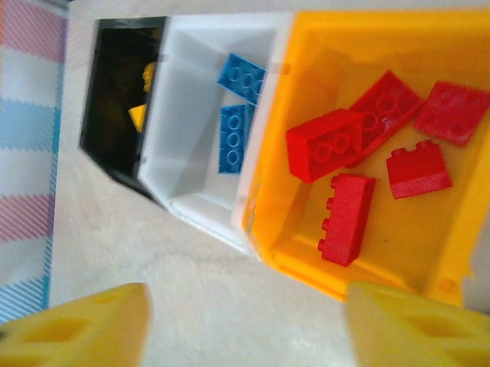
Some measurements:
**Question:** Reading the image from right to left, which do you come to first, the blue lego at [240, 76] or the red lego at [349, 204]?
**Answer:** the red lego

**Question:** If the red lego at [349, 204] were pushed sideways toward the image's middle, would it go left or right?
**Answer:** left

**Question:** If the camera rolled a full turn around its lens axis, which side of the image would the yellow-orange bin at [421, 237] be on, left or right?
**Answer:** right

